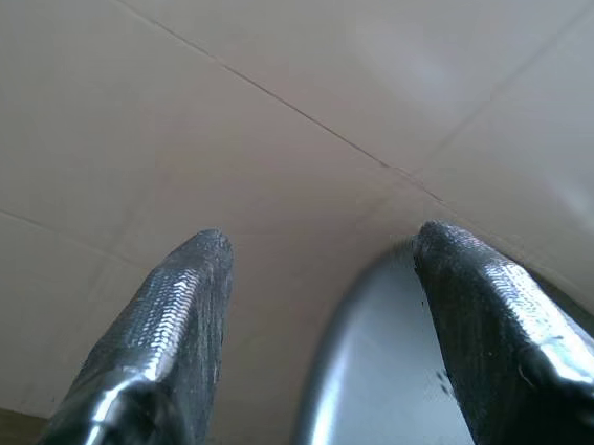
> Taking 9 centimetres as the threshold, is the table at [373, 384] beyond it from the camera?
yes
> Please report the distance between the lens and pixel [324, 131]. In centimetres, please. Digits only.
38.3
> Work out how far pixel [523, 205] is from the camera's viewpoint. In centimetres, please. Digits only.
45.5
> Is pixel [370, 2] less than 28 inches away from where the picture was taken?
yes
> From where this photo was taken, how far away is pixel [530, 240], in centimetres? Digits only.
49.3
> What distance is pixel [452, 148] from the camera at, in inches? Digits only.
15.7
